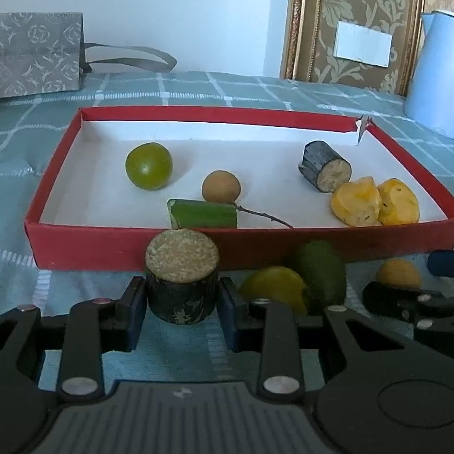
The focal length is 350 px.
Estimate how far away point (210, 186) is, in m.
0.238
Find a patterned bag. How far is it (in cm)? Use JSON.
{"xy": [12, 55], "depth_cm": 41.8}
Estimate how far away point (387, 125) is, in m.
0.473
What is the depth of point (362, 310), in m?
0.175
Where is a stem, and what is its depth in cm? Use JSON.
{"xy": [252, 210], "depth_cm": 24.9}
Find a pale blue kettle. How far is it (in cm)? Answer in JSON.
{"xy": [446, 86], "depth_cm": 46.3}
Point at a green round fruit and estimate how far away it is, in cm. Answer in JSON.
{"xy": [150, 161], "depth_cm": 24.6}
